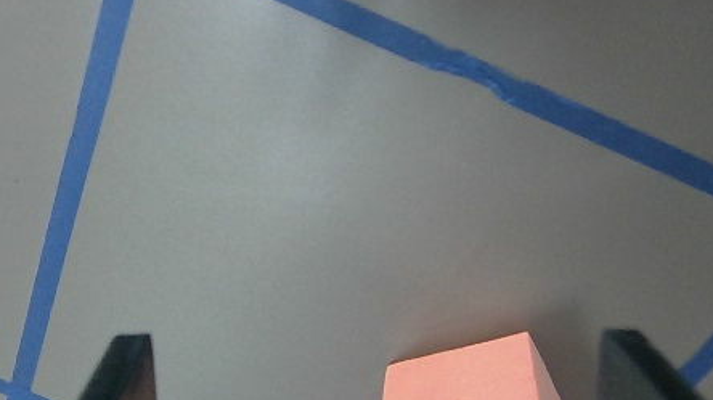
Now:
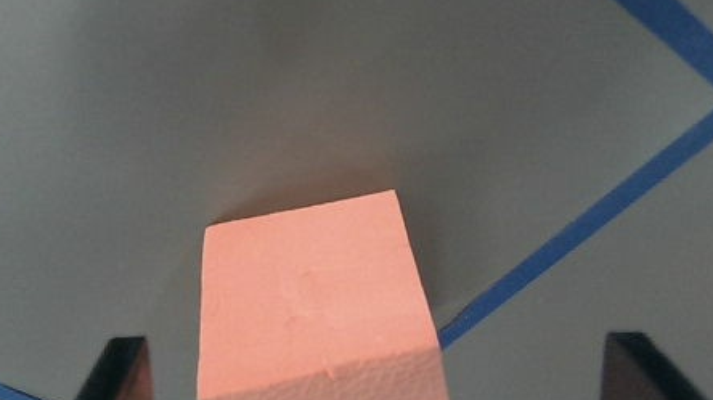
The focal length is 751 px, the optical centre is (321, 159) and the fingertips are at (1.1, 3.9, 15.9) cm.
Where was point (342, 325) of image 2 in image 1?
out of view
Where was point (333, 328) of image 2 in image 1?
out of view
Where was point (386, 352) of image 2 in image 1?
out of view
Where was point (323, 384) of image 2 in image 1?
out of view
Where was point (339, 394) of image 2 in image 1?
out of view
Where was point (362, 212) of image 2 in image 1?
[500, 352]
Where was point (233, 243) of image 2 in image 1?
[406, 378]
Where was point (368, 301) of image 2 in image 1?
out of view
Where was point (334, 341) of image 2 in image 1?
out of view
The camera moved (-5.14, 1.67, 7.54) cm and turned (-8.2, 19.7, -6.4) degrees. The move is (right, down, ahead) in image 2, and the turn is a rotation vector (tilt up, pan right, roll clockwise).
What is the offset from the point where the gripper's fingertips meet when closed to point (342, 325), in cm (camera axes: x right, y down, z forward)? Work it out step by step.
Match in image 1: out of view, so can't triangulate
Depth ~ 19.1 cm
Right of the camera = (x - centre x) * depth / focal length = (342 - 321) * 19.1 / 751 = 0.5 cm
Down from the camera = (y - centre y) * depth / focal length = (325 - 159) * 19.1 / 751 = 4.2 cm
From the fingertips = (right, down, depth) - fingertips = (0.5, 4.2, 19.1) - (1.1, 3.9, 15.9) = (-0.6, 0.3, 3.2) cm
Is that point where the fingertips would close? no
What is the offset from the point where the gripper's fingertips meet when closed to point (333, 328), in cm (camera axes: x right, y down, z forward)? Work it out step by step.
Match in image 1: out of view, so can't triangulate
Depth ~ 19.1 cm
Right of the camera = (x - centre x) * depth / focal length = (333 - 321) * 19.1 / 751 = 0.3 cm
Down from the camera = (y - centre y) * depth / focal length = (328 - 159) * 19.1 / 751 = 4.3 cm
From the fingertips = (right, down, depth) - fingertips = (0.3, 4.3, 19.1) - (1.1, 3.9, 15.9) = (-0.8, 0.4, 3.2) cm
Is that point where the fingertips would close? no
